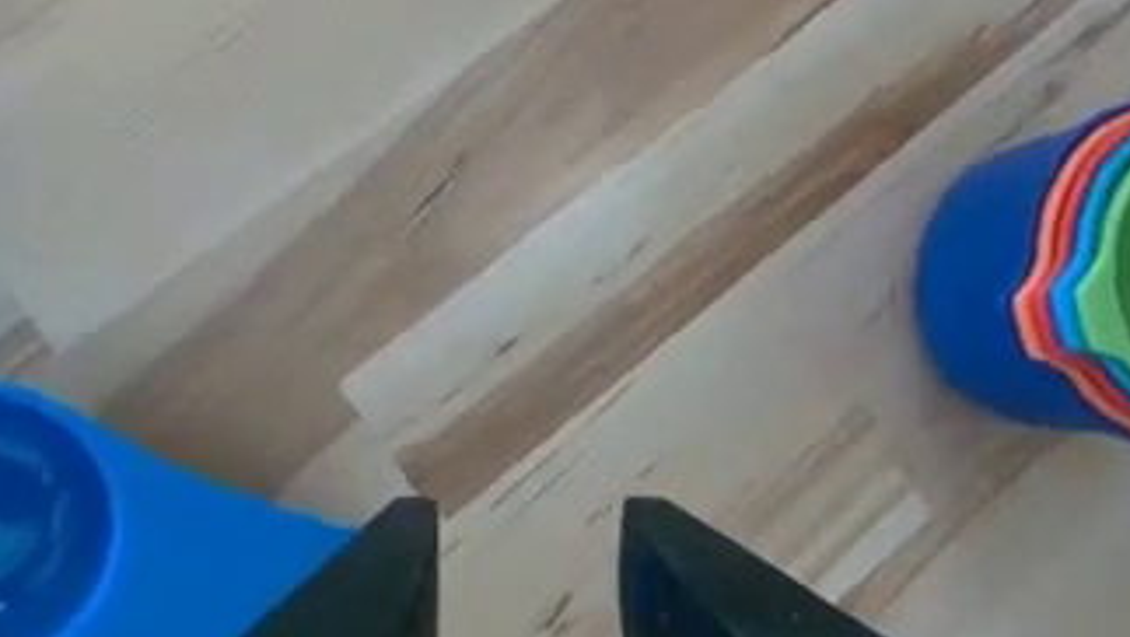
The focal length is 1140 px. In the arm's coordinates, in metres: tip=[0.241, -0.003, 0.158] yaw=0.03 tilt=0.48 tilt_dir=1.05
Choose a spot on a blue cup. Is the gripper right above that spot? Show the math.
Blue cup: pixel (8, 551)
Spot straight below the gripper: (299, 476)
Gap right in the image ≈ -0.066 m
Gap up in the image ≈ -0.016 m
Image right, in the arm's axes = (cos(yaw), sin(yaw)) = (cos(0.03), sin(0.03)) = (1.000, 0.030)
Image up, in the arm's axes = (-sin(yaw), cos(yaw)) = (-0.030, 1.000)
Move = gap right · image right + gap up · image up = -0.066 · (1.000, 0.030) + (-0.016) · (-0.030, 1.000) = (-0.066, -0.018) m
Goal = tip + move = (0.241, -0.003) + (-0.066, -0.018) = (0.175, -0.021) m
Length of the move = √((-0.066)² + (-0.018)²) = 0.068 m
Lined up (within 0.02 m)? 0.068 ≥ 0.02, so no
